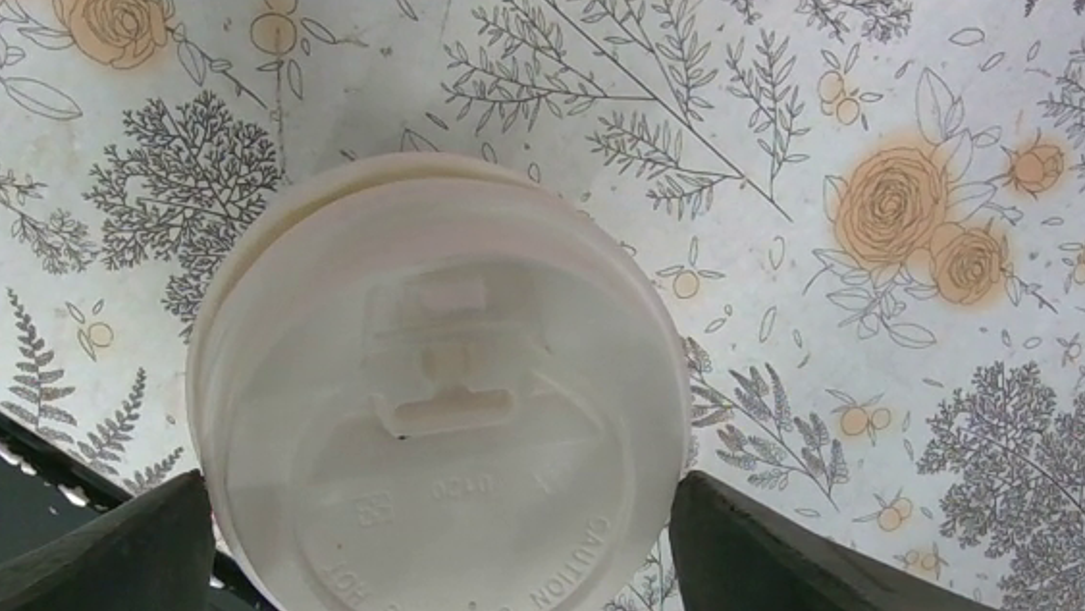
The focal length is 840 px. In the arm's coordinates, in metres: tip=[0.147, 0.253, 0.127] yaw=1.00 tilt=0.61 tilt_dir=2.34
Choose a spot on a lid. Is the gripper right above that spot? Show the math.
Lid: pixel (438, 399)
Going straight down, the gripper lands at: (440, 491)
Gap right in the image ≈ -0.002 m
Gap up in the image ≈ 0.021 m
Image right, in the arm's axes = (cos(yaw), sin(yaw)) = (cos(1.00), sin(1.00)) = (0.540, 0.841)
Image up, in the arm's axes = (-sin(yaw), cos(yaw)) = (-0.841, 0.540)
Move = gap right × image right + gap up × image up = -0.002 × (0.540, 0.841) + 0.021 × (-0.841, 0.540) = (-0.019, 0.010) m
Target = tip + move = (0.147, 0.253) + (-0.019, 0.010) = (0.128, 0.263) m
Length of the move = √((-0.019)² + 0.010²) = 0.021 m
Lined up (within 0.02 m)? 0.021 ≥ 0.02, so no
